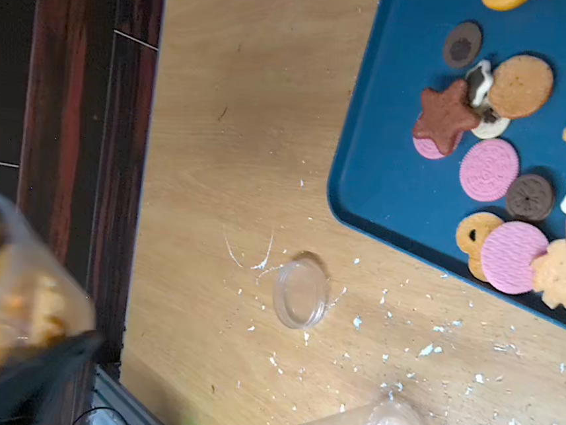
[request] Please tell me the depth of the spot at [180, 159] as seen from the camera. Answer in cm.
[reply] ~65.5 cm
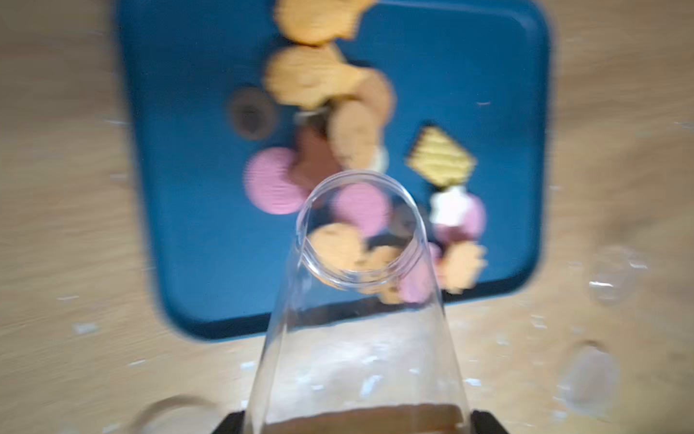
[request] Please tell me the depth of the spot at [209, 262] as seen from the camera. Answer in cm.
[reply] ~22.4 cm
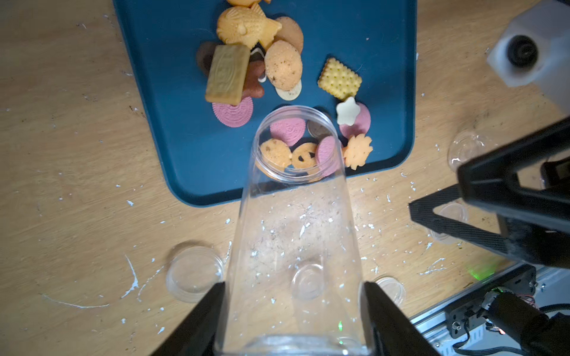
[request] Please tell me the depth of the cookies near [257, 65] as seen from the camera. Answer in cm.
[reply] ~20.6 cm
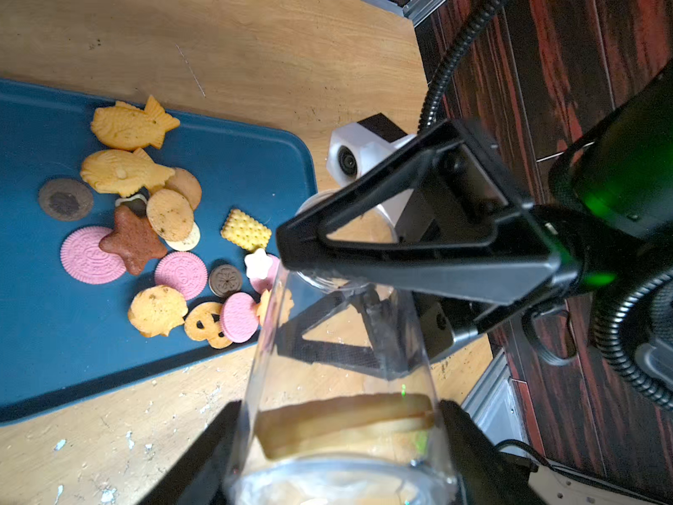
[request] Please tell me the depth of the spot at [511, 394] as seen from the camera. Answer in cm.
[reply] ~66.0 cm
